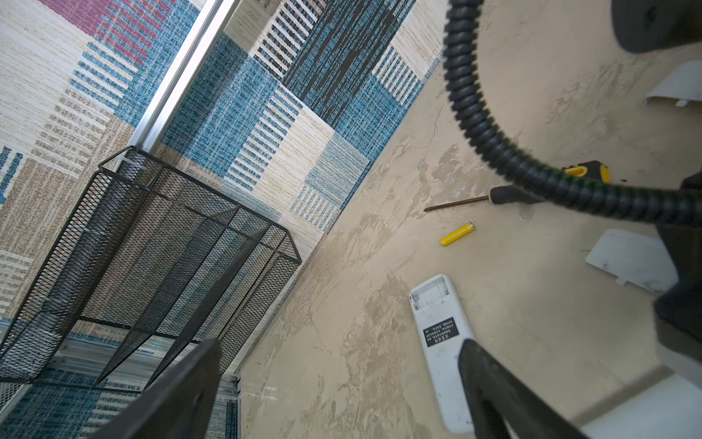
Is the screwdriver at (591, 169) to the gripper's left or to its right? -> right
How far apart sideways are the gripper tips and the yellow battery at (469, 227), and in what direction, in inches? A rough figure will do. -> 6 in to the right
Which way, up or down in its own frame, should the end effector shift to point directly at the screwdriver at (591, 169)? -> up
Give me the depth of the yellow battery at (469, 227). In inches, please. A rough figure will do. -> 12 in
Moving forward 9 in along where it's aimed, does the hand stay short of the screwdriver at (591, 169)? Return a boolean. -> false
